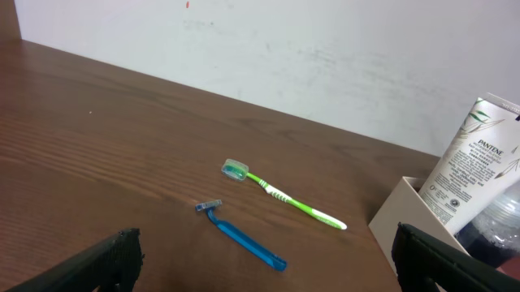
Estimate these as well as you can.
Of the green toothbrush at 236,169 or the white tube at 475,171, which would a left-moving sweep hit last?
the green toothbrush
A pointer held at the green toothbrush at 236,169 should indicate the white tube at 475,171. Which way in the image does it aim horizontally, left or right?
right
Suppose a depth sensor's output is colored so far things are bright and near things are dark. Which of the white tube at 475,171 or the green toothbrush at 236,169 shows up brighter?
the green toothbrush
